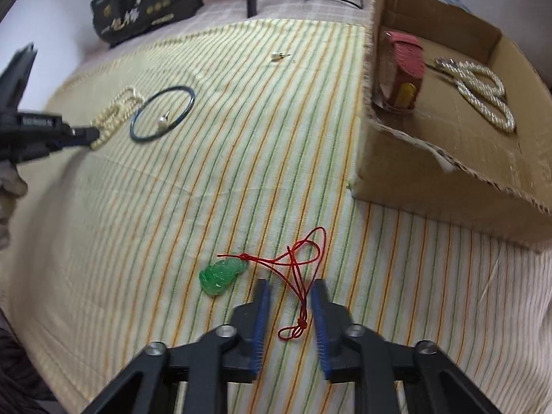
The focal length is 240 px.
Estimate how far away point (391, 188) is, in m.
0.109
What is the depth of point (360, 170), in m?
0.109
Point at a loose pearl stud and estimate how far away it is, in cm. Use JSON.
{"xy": [276, 56], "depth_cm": 18.1}
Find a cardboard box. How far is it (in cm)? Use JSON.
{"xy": [448, 188], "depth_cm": 8.4}
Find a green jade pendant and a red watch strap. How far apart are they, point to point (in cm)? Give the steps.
Green jade pendant: at (219, 275), depth ~ 12.8 cm
Red watch strap: at (404, 69), depth ~ 9.8 cm
Gap across the image ~ 15.3 cm
Depth gap = 12.8 - 9.8 = 3.0 cm
Straight-line distance = sqrt(gap across the image**2 + depth gap**2) = sqrt(15.3**2 + 3.0**2) = 15.6 cm
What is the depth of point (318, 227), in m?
0.131
